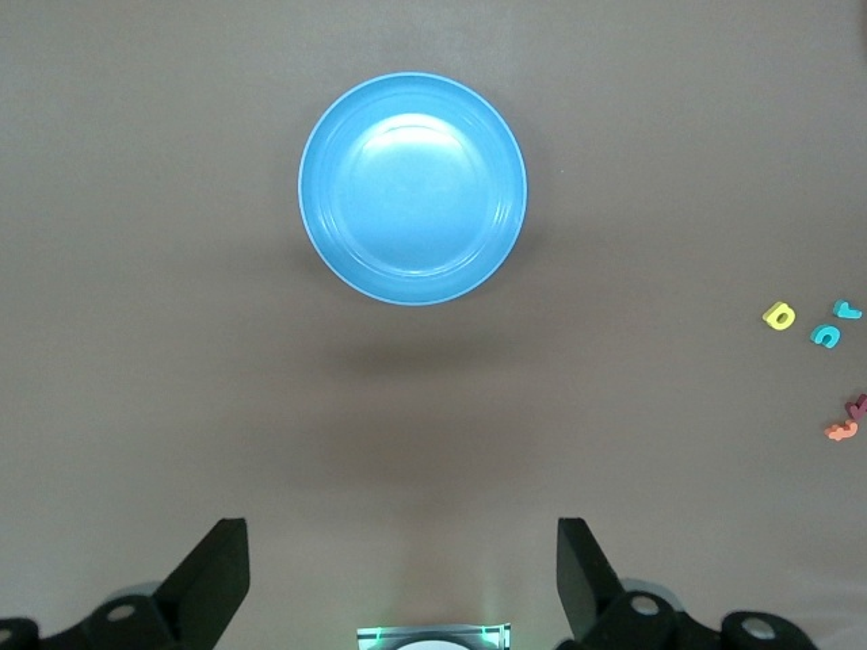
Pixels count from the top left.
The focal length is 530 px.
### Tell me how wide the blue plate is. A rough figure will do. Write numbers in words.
one hundred ninety-seven millimetres

